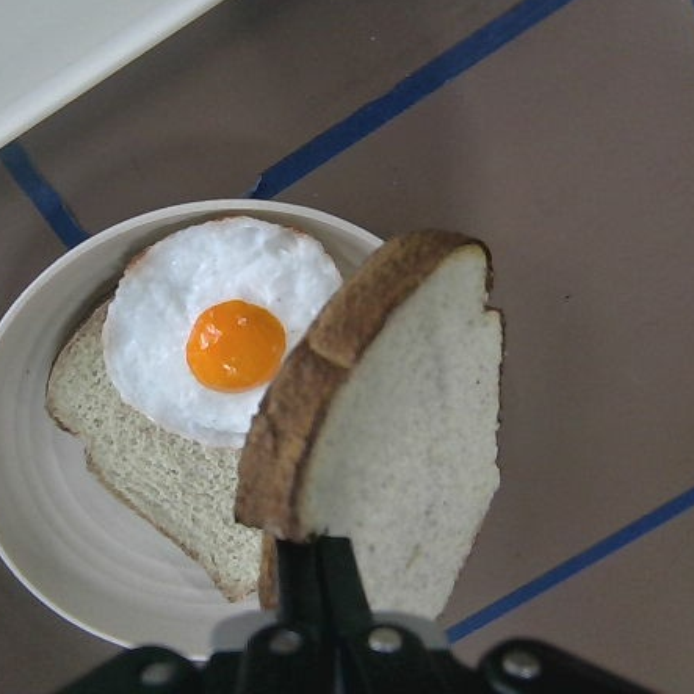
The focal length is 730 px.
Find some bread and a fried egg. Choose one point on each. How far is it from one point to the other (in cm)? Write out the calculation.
Bread: at (372, 442), depth ≈ 16.4 cm
Fried egg: at (212, 306), depth ≈ 25.6 cm
Offset in the image plane ≈ 5.3 cm
Depth offset = 25.6 - 16.4 = 9.2 cm
Total distance = sqrt(offset in the image plane^2 + depth offset^2) = sqrt(5.3^2 + 9.2^2) = 10.6 cm
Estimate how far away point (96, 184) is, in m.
0.265
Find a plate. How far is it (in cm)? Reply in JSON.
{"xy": [101, 567], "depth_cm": 30.6}
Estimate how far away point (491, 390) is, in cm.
20.1
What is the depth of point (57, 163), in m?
0.262
